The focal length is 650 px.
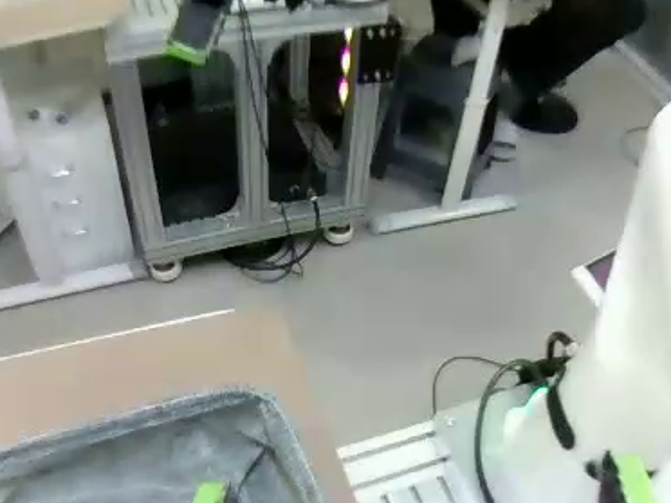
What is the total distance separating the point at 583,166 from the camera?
2.184 metres

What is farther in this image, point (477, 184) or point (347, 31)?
point (477, 184)

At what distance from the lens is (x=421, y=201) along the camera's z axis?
1.949m

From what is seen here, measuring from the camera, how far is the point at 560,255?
184.4 centimetres

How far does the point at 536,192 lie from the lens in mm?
2046

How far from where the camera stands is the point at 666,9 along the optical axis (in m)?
2.559

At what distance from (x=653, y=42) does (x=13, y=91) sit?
2.635m

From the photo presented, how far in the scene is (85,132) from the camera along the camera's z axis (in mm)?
1402

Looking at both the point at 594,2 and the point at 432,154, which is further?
the point at 432,154

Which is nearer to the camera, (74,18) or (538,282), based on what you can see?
(74,18)

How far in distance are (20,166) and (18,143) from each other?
5.4cm

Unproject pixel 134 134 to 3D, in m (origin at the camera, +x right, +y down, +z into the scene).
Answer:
(-0.429, -0.257, 1.351)

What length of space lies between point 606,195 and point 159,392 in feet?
6.365

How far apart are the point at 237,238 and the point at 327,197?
276 millimetres

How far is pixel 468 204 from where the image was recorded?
1920 millimetres

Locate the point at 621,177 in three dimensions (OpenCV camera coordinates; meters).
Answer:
(1.014, -0.276, 2.174)

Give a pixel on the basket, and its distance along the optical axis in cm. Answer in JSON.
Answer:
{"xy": [100, 464], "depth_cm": 39.6}

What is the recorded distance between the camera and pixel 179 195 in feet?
5.133
